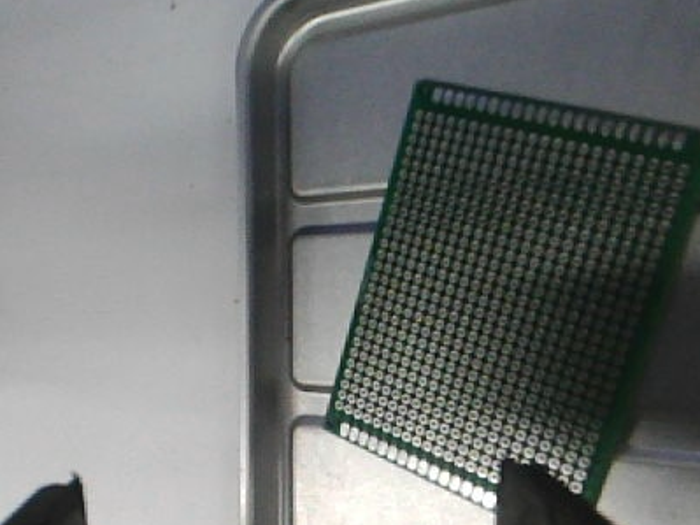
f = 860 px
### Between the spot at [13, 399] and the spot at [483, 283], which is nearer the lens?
The spot at [483, 283].

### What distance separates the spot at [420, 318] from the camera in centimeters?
18 cm.

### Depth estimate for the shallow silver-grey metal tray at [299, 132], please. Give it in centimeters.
20 cm.

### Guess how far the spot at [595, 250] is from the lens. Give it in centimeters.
17 cm.

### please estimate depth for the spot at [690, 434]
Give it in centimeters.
16 cm.

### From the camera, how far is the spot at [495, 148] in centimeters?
18 cm.

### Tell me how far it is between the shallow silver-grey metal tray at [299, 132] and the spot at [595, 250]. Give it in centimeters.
7 cm.

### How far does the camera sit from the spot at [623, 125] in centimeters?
16 cm.

